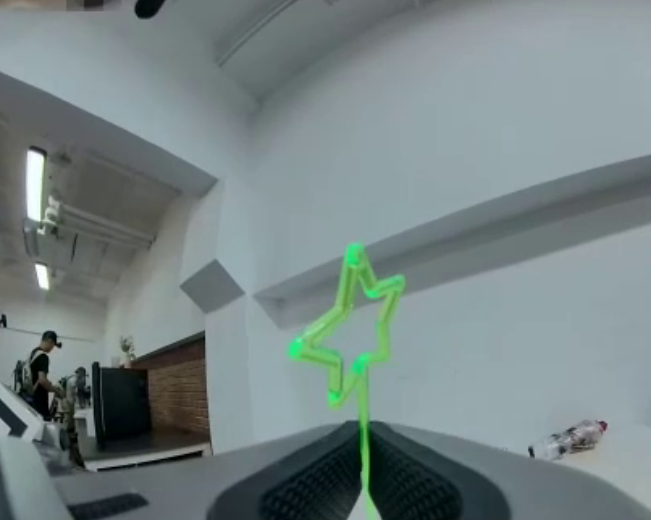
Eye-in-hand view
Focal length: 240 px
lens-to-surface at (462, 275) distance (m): 0.731
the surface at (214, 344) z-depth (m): 1.176
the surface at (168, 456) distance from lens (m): 0.984
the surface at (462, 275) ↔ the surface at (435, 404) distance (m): 0.441
